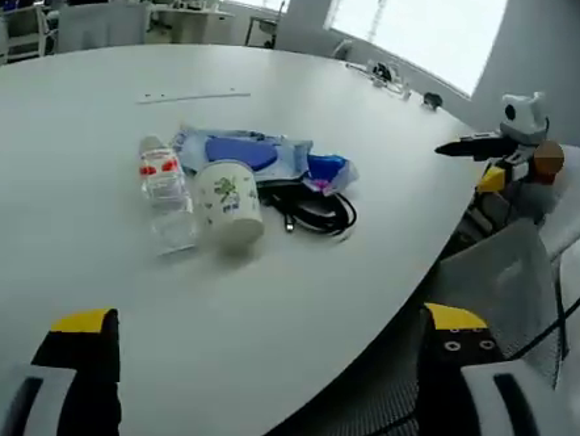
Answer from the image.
How far apart, point to point, are the surface at x=142, y=285 and the surface at x=431, y=19? No need to be exact.

about 2.76 m

How far apart, point to point, are the surface at x=121, y=235 and the surface at x=453, y=84? No need to be exact.

about 2.58 m

the depth at the surface at x=138, y=179? No need to be exact.

about 0.33 m

